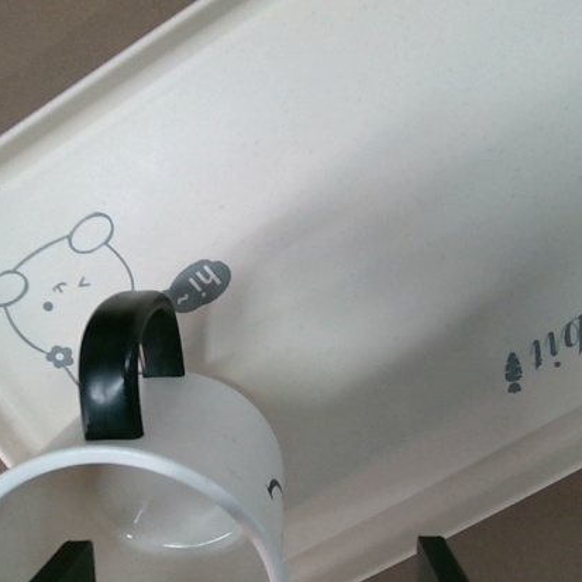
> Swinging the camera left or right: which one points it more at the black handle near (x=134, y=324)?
Left.
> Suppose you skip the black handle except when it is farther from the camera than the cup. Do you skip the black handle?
Yes.
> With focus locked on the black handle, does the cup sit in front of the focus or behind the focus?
Behind the focus.
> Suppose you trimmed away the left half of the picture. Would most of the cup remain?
No.
